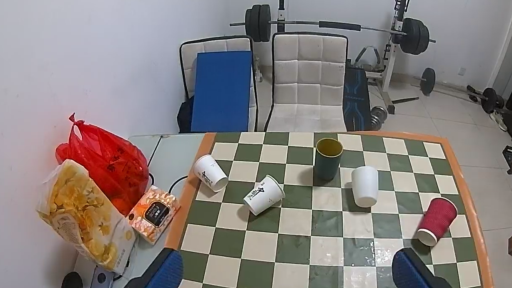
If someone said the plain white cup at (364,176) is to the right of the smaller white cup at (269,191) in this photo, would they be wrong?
no

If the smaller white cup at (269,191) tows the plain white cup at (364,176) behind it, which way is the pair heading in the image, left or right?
left

